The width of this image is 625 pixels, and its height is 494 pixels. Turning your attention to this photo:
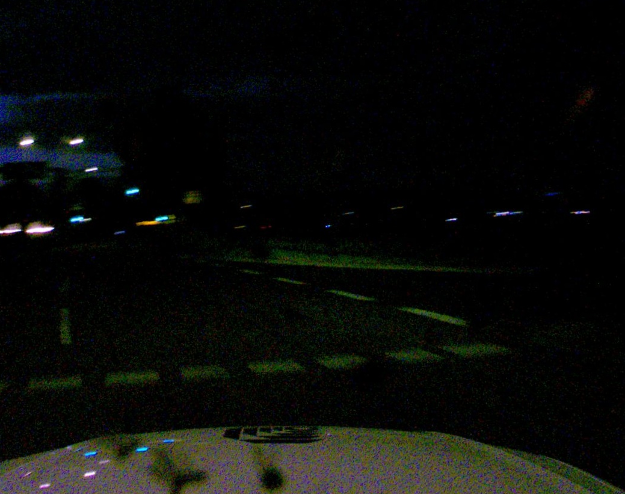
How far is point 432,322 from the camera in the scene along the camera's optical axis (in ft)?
25.8

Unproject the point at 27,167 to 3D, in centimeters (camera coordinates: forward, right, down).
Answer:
(5250, -2703, -729)

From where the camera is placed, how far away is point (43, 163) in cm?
5402

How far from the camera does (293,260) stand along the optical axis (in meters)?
18.5

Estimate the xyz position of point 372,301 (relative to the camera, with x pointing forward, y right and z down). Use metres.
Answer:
(9.97, 0.96, 0.89)

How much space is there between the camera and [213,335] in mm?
7593

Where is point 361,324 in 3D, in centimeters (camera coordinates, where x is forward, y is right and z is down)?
(777, 60, 99)

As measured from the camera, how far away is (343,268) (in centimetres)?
1631

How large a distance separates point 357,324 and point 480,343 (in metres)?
1.72

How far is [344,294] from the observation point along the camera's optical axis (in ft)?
35.8

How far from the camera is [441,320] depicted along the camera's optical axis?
7911 millimetres

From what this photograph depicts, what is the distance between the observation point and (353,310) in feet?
29.5

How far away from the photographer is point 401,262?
1576 centimetres
